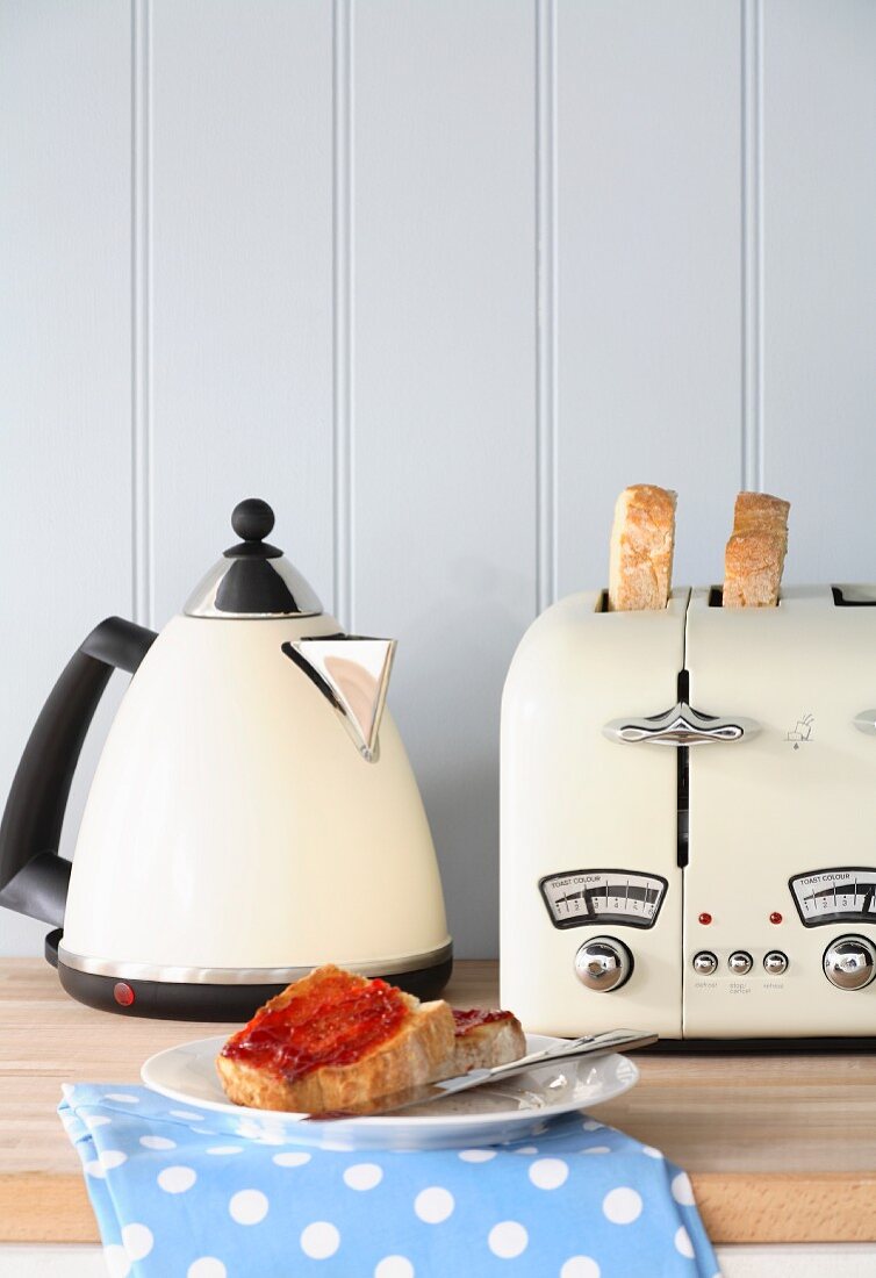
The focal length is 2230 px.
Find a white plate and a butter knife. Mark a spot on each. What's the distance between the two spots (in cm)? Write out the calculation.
White plate: pixel (409, 1126), depth ≈ 86.3 cm
Butter knife: pixel (493, 1074), depth ≈ 90.0 cm
Gap across the image ≈ 3.6 cm
Depth gap = 90.0 − 86.3 = 3.7 cm
Straight-line distance = √(gap across the image² + depth gap²) = √(3.6² + 3.7²) = 5.2 cm
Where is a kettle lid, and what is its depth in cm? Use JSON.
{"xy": [253, 575], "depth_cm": 113.6}
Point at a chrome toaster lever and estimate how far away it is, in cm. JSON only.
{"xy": [681, 729], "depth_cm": 100.9}
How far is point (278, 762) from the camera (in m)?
1.09
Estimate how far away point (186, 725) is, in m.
1.10
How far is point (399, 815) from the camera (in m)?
1.12
